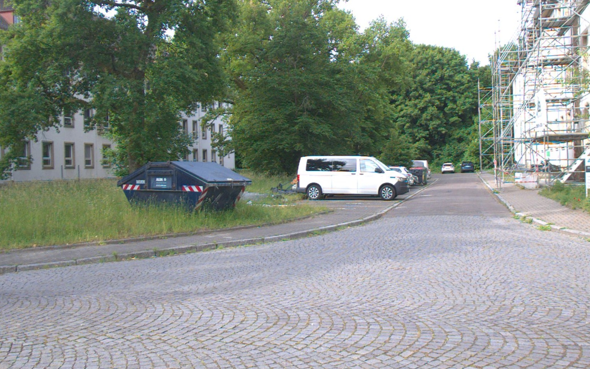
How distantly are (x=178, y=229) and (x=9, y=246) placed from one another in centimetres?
366

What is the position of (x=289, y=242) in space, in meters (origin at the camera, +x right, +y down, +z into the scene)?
(-0.12, 1.17, 13.32)

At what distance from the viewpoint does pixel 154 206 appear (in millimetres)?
15667

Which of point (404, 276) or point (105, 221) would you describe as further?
point (105, 221)

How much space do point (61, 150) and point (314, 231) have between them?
143 feet

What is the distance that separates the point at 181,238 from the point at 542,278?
849cm

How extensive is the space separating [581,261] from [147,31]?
26.7m

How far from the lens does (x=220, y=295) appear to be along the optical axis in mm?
7425

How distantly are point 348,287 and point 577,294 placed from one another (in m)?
2.61

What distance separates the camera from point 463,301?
6848 millimetres

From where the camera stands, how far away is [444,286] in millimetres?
7717

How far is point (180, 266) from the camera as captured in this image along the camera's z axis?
10049 millimetres

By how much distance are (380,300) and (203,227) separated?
887 cm

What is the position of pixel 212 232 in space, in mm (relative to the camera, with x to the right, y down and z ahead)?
(-2017, 1107, 15192)

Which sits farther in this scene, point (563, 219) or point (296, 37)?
point (296, 37)

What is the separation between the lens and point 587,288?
7422 mm

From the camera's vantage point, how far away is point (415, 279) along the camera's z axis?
8219 mm

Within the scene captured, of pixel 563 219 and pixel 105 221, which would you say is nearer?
pixel 105 221

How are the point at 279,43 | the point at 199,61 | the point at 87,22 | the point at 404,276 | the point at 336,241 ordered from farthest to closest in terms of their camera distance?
the point at 279,43
the point at 87,22
the point at 199,61
the point at 336,241
the point at 404,276

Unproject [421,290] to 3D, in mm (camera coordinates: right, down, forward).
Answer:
(1507, 1203, 7484)

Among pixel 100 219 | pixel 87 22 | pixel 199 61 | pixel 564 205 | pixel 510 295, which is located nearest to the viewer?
pixel 510 295

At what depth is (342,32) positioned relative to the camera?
54.7 m

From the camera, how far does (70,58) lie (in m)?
34.6
